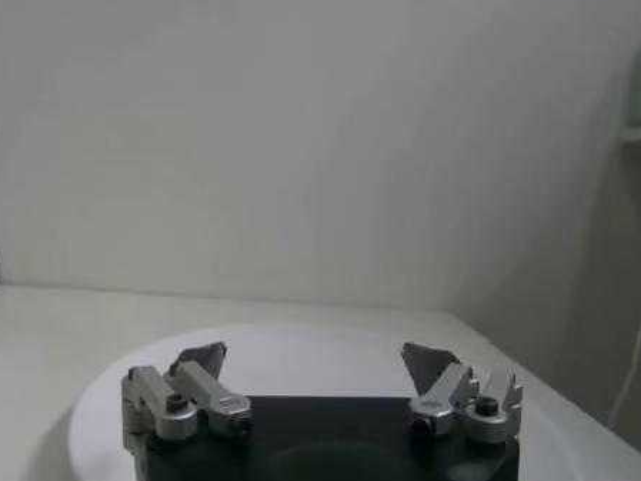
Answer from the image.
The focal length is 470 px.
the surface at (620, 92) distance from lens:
0.682 m
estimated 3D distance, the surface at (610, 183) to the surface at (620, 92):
0.129 m
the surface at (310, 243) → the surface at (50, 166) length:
0.359 m
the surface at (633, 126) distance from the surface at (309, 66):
0.471 m
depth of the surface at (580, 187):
0.700 m
